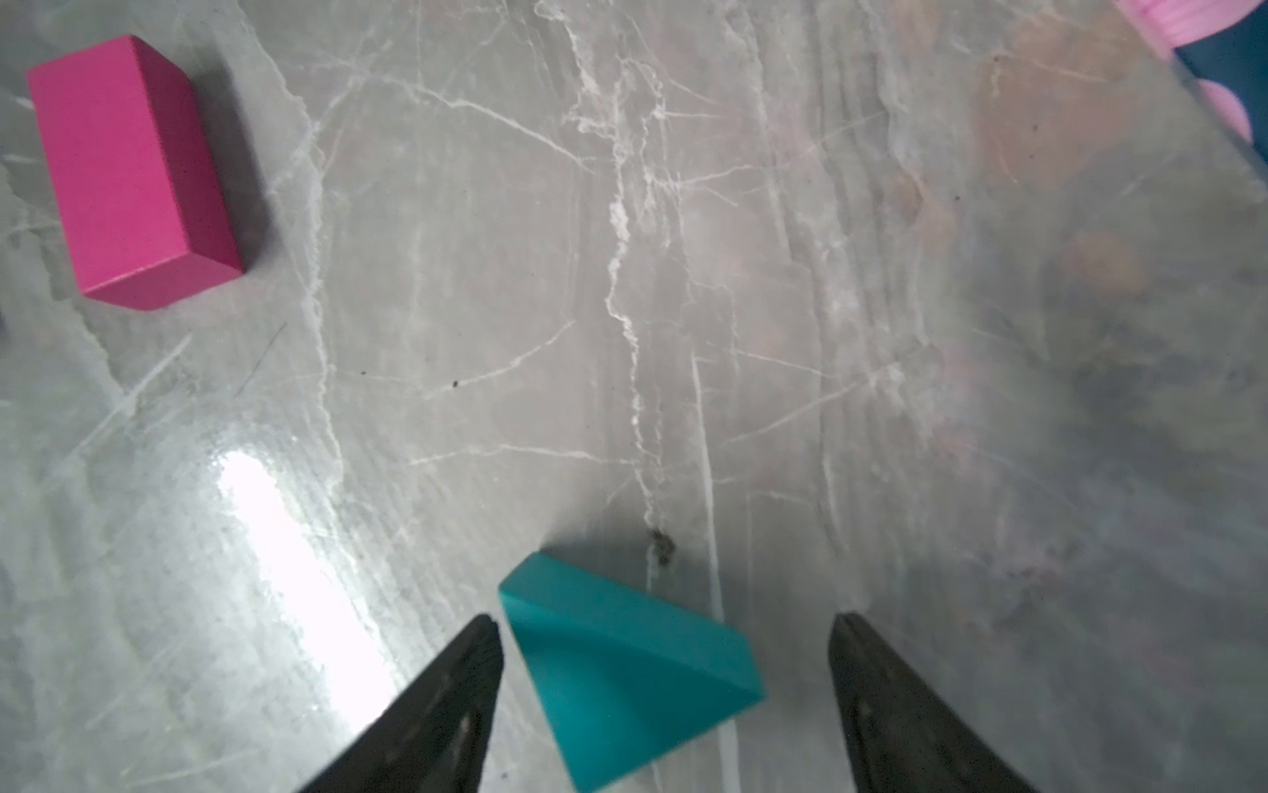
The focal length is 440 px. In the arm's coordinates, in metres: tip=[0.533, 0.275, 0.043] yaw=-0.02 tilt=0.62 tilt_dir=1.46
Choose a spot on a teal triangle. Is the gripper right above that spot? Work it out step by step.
Teal triangle: at (619, 659)
Going straight down, the gripper lands at: (665, 648)
Error right in the picture ≈ -0.010 m
Error up in the picture ≈ -0.001 m
Picture right, in the arm's axes = (cos(yaw), sin(yaw)) = (cos(-0.02), sin(-0.02)) = (1.000, -0.020)
Picture up, in the arm's axes = (-sin(yaw), cos(yaw)) = (0.020, 1.000)
Move = error right × picture right + error up × picture up = -0.010 × (1.000, -0.020) + (-0.001) × (0.020, 1.000) = (-0.010, -0.001) m
New position = tip + move = (0.533, 0.275) + (-0.010, -0.001) = (0.523, 0.274) m
Length of the move = √((-0.010)² + (-0.001)²) = 0.010 m
Lined up (within 0.02 m)? 0.010 < 0.02, so yes
